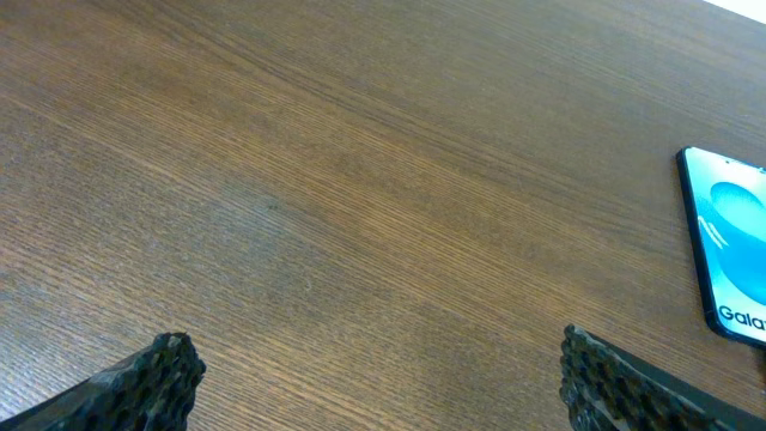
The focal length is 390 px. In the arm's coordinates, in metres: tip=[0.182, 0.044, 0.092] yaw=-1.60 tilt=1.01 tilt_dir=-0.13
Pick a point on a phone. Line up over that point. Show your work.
Phone: pixel (722, 181)
Going straight down, the gripper lands at: (344, 399)
Error right in the image: about 0.279 m
Error up in the image: about 0.157 m
Image right, in the arm's axes = (cos(yaw), sin(yaw)) = (cos(-1.60), sin(-1.60)) = (-0.029, -1.000)
Image up, in the arm's axes = (-sin(yaw), cos(yaw)) = (1.000, -0.029)
Move = error right * image right + error up * image up = 0.279 * (-0.029, -1.000) + 0.157 * (1.000, -0.029) = (0.149, -0.284) m
New position = tip + move = (0.182, 0.044) + (0.149, -0.284) = (0.331, -0.240) m
Distance to move = sqrt(0.149^2 + (-0.284)^2) = 0.321 m
Lined up before moving (within 0.02 m)? 0.321 >= 0.02, so no
